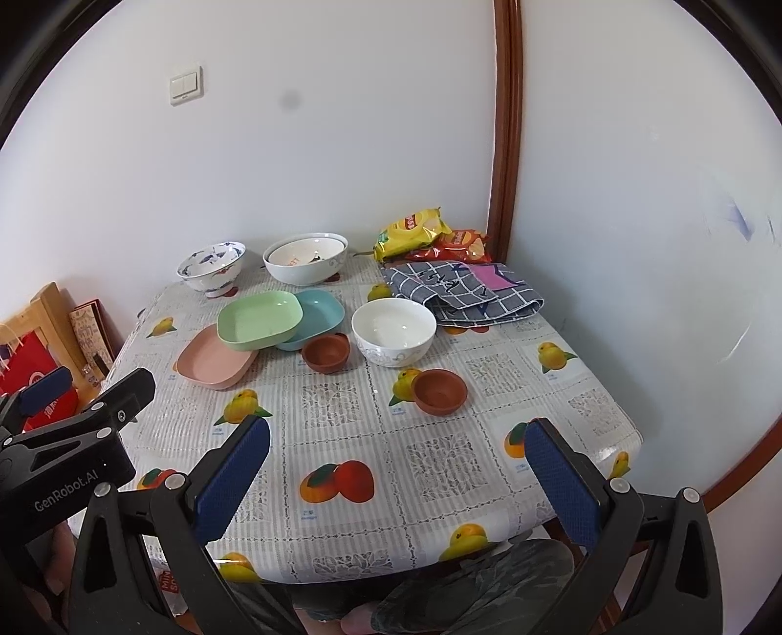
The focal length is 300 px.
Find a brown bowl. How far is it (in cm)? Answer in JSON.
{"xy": [438, 391], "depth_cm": 39.7}
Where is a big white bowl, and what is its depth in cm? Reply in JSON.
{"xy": [213, 283], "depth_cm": 55.8}
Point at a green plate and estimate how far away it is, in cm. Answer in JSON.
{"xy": [262, 320], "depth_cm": 47.4}
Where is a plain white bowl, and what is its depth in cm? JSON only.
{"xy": [392, 329], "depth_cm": 47.6}
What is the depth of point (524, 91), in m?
0.540
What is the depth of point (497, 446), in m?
0.337
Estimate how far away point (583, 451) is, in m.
0.318
